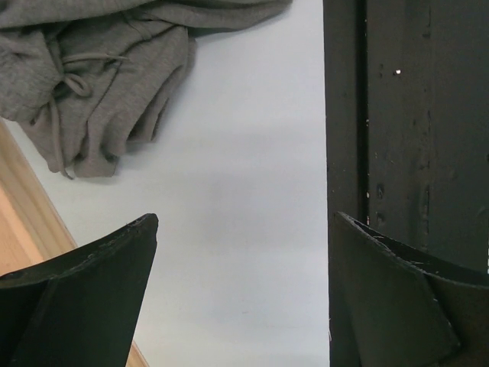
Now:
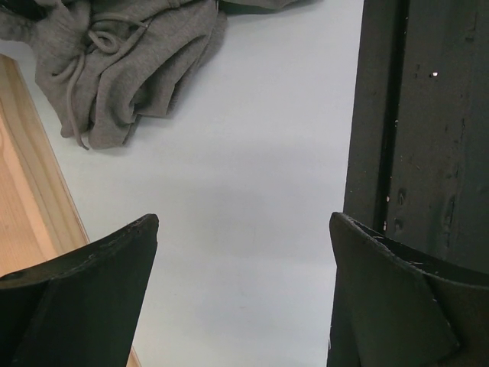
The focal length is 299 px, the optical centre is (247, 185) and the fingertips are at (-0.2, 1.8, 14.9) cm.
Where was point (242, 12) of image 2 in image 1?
[209, 33]
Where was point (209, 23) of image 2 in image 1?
[184, 52]
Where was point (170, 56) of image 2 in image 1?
[156, 91]
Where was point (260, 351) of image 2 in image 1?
[265, 349]
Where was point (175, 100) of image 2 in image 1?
[157, 126]
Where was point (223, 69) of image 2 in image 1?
[198, 88]
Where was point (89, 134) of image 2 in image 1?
[76, 167]
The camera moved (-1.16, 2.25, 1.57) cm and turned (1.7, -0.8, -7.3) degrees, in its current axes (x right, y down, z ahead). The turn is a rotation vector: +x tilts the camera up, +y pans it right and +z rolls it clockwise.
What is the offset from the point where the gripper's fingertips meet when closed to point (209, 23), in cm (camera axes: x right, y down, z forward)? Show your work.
Same point in image 1: (184, 52)
Lens distortion: small
With the camera's turn undone = (184, 52) rotated by (-1.7, 0.8, 7.3) degrees = (206, 56)
Disparity in y = 56 - 23 = 33 px
Pixels from centre = 56 - 185 = -129 px
Depth = (focal length * move down - pixels from centre * move ahead) / disparity = (299 * 2.25 - (-129) * 1.57) / 33 = (672.75 - (-202.53)) / 33 = 875.28 / 33 = 26.5 cm
Right of the camera: about -3.3 cm
Down from the camera: about -14.5 cm
From the fingertips = (right, down, depth) - fingertips = (-3.3, -14.5, 26.5) - (-0.2, 1.8, 14.9) = (-3.1, -16.3, 11.6) cm
Between the fingers? no
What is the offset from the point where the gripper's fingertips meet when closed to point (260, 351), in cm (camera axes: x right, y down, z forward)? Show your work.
Same point in image 1: (265, 349)
Lens distortion: small, but the parallax is too slight for a reliable depth
Depth: about 32.9 cm
Right of the camera: about 1.5 cm
Down from the camera: about 18.4 cm
From the fingertips = (right, down, depth) - fingertips = (1.5, 18.4, 32.9) - (-0.2, 1.8, 14.9) = (1.7, 16.6, 18.0) cm
Between the fingers? no
